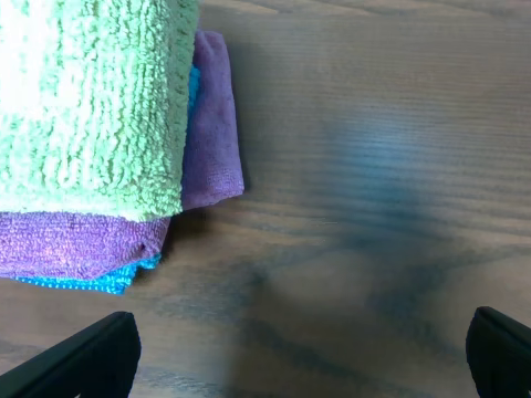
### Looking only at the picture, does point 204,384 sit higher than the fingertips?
No.

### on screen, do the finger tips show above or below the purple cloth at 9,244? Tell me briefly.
The finger tips appear below the purple cloth at 9,244 in the image.

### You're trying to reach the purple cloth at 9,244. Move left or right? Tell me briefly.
Left, that's it.

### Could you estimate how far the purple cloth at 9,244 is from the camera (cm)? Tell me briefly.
The purple cloth at 9,244 sits about 12.1cm away.

